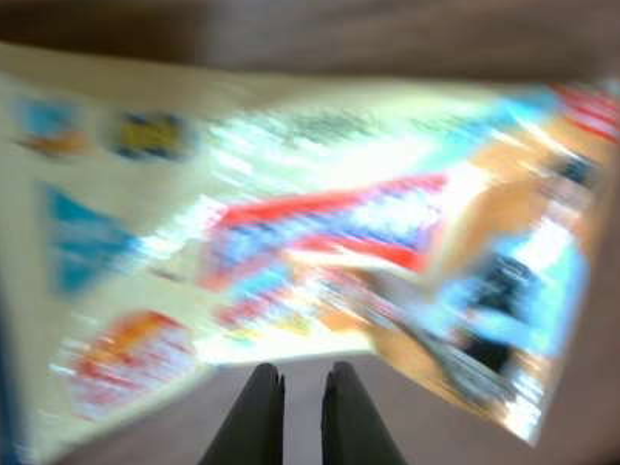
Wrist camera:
In this picture, the snack bag at <209, 218> is left of the gripper or right? Reply in plain English.
=> I'm going with left.
How far does the TCP still need to travel forward to reach the level of the snack bag at <209, 218>? Reply in plain English.
=> That'd be 8.4 cm.
